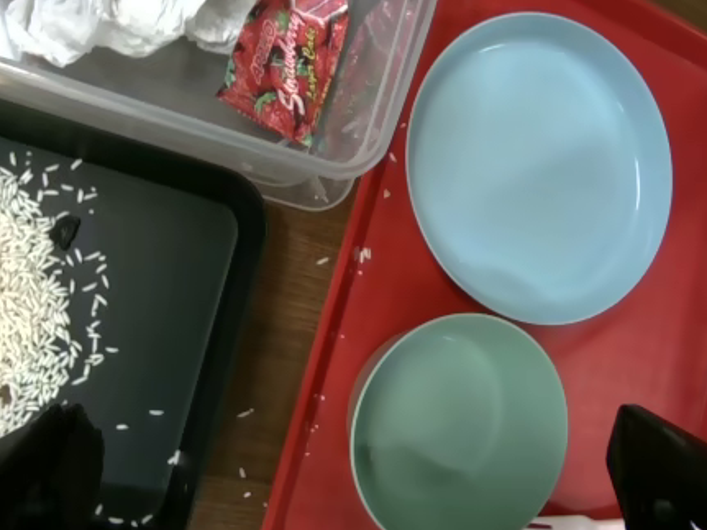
From what the wrist cam shows, up or down to be dead-on the red wrapper? -> Up.
Tell the distance of the fingers tips to the black tray at pixel (177, 225). -> 19.9 cm.
Can you tell how far the red wrapper is from the camera? -> 27.3 cm.
Fingertips to the red tray at pixel (658, 355): how far? -> 33.4 cm.
fingertips to the plate at pixel (538, 168), forward component along the tool axis only? -> 24.8 cm.
Should the jaws be shifted right to match up with the red wrapper? -> No.
